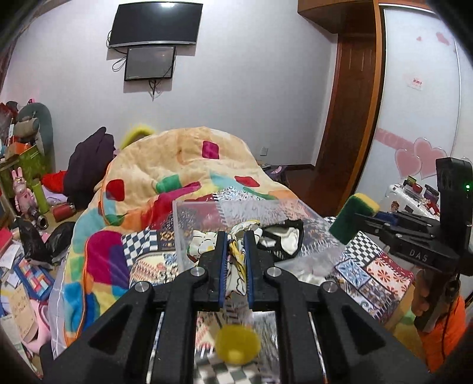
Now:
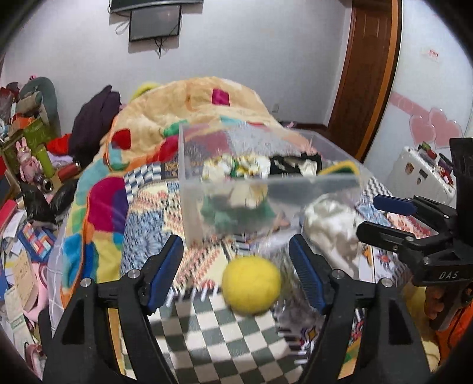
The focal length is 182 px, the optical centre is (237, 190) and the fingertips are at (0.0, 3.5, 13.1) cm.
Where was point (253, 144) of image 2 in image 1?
[240, 209]
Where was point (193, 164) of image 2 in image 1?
[186, 234]
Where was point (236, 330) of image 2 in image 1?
[228, 378]
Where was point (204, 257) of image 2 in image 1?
[200, 324]
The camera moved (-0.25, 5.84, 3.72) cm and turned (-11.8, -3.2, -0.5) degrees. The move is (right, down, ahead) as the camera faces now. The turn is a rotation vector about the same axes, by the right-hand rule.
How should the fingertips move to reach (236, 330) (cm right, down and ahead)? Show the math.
In image 1: (228, 378)
Lens distortion: too large to triangulate
Depth ≈ 11.4 cm
Right of the camera ≈ -0.1 cm
Down from the camera ≈ 11.2 cm
From the fingertips = (right, down, depth) − fingertips = (-0.1, 11.2, 11.4) − (0.0, 3.5, 13.1) = (-0.1, 7.7, -1.7) cm
Between the fingers? no
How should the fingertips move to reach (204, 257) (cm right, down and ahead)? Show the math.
In image 1: (200, 324)
Lens distortion: too large to triangulate
Depth ≈ 17.0 cm
Right of the camera ≈ -3.3 cm
Down from the camera ≈ 6.6 cm
From the fingertips = (right, down, depth) − fingertips = (-3.3, 6.6, 17.0) − (0.0, 3.5, 13.1) = (-3.3, 3.1, 3.9) cm
Between the fingers? no
